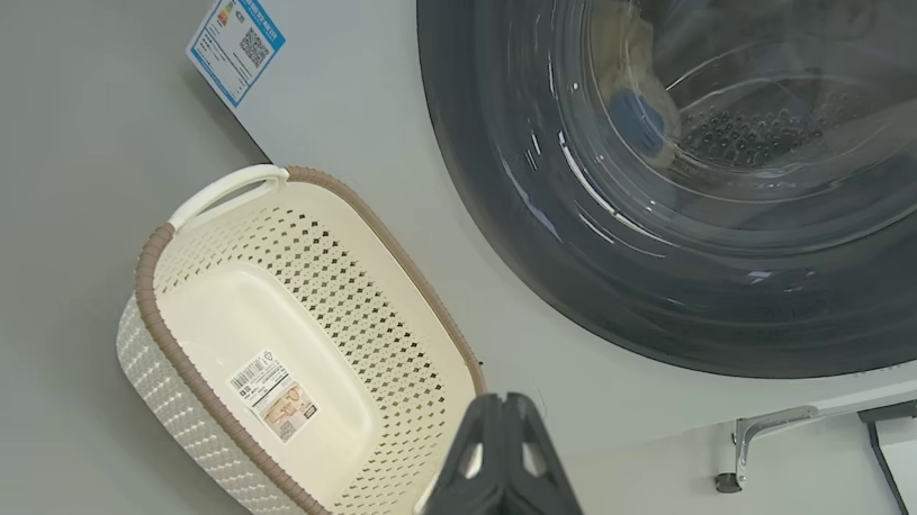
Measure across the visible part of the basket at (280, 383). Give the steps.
Actual span ≈ 23.2 cm
Edge pixels: (193, 459), (415, 268)
Apparent span = √((415 - 193)² + (459 - 268)²) = 293 px
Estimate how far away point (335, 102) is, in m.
0.485
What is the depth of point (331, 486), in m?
0.527
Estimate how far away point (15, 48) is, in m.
0.463
